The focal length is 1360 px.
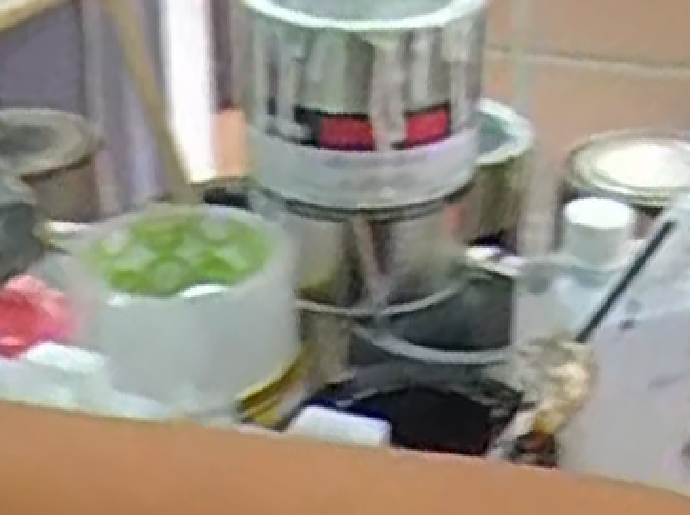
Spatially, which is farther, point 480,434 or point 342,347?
point 342,347

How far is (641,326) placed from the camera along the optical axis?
537 mm

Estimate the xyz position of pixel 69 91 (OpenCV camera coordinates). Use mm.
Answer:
(-375, -225, 1854)

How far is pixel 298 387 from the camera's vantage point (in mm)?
581

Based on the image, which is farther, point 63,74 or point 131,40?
point 63,74

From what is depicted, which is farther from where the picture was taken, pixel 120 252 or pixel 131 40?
pixel 131 40

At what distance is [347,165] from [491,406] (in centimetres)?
12.1

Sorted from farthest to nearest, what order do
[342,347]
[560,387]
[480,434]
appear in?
[342,347], [480,434], [560,387]

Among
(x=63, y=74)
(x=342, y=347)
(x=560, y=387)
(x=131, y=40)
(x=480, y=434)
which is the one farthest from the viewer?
(x=63, y=74)

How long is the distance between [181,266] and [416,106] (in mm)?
126

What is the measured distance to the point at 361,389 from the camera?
57.8 cm

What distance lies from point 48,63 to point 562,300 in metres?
1.398

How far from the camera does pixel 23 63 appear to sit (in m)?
1.842

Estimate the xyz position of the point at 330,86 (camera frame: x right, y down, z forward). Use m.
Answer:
(-0.006, -0.072, 0.570)

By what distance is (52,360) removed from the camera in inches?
18.58

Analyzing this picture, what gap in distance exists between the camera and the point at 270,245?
0.594m

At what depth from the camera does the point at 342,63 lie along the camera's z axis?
563 millimetres

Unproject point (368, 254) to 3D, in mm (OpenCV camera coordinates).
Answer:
(11, -1, 608)

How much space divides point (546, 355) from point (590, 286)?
0.047 metres

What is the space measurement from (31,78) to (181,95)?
429 millimetres

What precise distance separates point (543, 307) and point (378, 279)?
0.088 metres

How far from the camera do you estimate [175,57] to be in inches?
88.45

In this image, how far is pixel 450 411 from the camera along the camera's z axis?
1.860 ft
